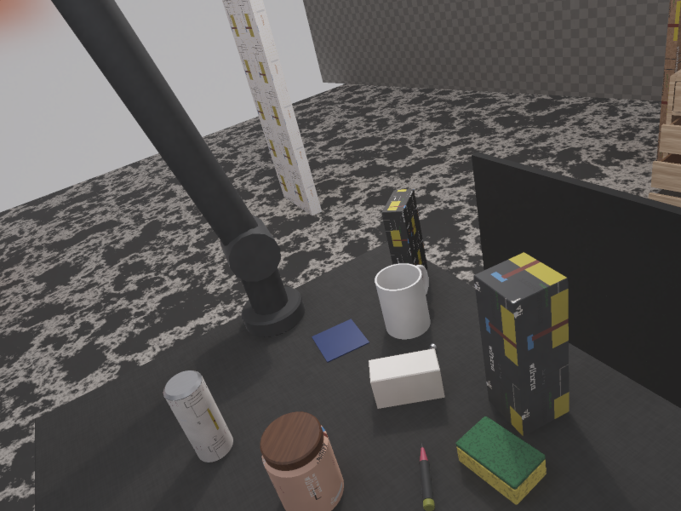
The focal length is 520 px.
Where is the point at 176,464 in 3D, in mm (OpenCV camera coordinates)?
(-236, 301, 742)

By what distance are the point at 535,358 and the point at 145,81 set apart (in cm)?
62.6

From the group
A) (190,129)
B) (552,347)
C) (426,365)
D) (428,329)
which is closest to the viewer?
(552,347)

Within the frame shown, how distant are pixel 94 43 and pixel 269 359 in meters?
0.545

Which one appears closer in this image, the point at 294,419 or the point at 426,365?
the point at 294,419

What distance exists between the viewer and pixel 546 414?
25.56 inches

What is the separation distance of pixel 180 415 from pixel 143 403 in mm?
233

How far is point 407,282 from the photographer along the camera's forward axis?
88.2cm

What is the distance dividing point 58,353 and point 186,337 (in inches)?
24.91

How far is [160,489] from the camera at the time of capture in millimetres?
711

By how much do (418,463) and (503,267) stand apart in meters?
0.270

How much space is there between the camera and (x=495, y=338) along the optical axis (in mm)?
616

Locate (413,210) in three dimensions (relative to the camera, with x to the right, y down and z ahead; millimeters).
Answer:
(131, -80, 925)

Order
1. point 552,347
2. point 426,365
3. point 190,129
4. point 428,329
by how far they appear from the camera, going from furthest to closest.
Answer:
point 428,329
point 190,129
point 426,365
point 552,347

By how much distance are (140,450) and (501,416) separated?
1.746ft

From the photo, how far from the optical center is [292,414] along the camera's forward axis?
0.625 meters

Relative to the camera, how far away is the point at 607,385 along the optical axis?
27.02 inches

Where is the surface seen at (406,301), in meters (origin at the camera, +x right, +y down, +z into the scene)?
(0.104, 0.072, 0.815)

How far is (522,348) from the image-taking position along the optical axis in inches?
22.80

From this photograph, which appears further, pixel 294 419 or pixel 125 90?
pixel 125 90

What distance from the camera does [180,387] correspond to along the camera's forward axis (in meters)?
0.676

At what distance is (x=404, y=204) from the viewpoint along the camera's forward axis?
0.885m

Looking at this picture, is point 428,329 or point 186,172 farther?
point 428,329
